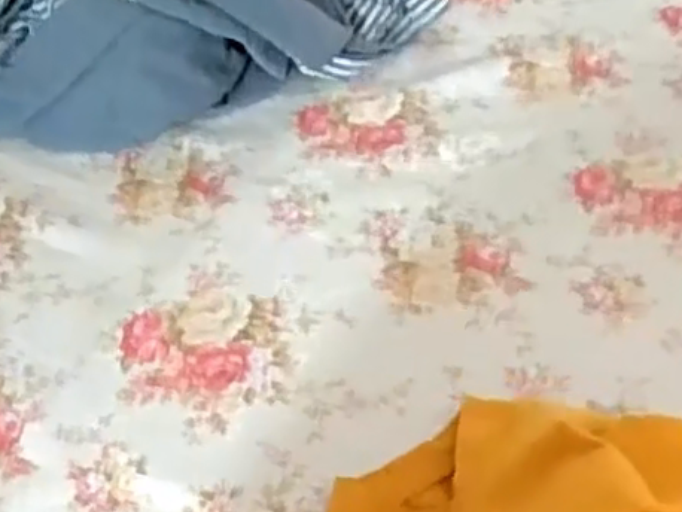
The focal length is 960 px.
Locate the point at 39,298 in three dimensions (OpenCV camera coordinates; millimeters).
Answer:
(-172, 24, 536)

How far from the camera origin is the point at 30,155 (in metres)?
0.625

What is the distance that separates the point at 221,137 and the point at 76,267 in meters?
0.139

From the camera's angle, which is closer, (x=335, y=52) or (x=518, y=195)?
(x=518, y=195)

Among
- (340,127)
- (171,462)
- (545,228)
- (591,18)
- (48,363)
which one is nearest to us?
(171,462)

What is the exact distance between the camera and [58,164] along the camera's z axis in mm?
618

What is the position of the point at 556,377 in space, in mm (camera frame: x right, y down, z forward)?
(106, 60, 485)

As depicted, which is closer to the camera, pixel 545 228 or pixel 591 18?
pixel 545 228

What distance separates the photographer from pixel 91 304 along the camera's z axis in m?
0.529

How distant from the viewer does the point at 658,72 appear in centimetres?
65.6

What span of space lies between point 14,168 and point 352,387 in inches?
11.27

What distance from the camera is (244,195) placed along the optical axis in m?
0.591

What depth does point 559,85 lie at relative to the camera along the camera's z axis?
2.142ft

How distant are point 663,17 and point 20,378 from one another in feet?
1.675

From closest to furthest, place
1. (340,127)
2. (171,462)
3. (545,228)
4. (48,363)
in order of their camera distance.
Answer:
(171,462) < (48,363) < (545,228) < (340,127)

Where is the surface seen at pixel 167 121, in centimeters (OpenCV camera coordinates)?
(-11.6, -9.0, 63.6)

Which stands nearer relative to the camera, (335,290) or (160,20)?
(335,290)

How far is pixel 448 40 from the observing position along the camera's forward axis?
0.695 meters

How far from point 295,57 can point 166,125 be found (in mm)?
98

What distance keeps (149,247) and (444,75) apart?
0.240m

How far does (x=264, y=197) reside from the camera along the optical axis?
0.590 m

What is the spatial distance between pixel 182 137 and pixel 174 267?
4.75 inches

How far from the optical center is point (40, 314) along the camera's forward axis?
0.528 metres
